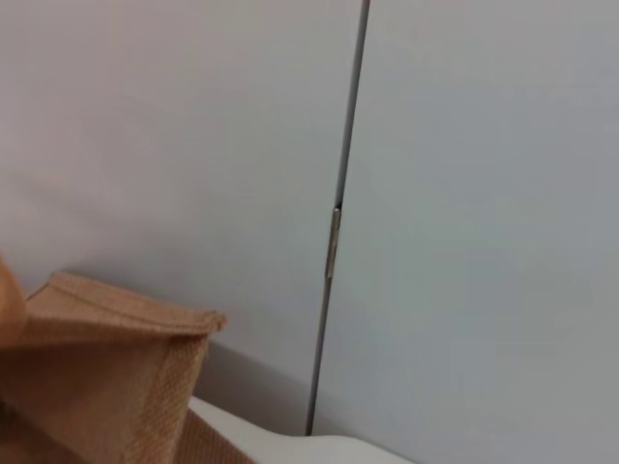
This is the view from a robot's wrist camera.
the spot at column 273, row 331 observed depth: 14.8 in
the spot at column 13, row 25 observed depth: 13.5 in
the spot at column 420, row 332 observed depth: 12.9 in
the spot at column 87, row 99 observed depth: 13.7 in
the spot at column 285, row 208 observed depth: 12.9 in
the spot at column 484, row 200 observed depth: 10.9 in
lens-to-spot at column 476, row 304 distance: 12.0 in
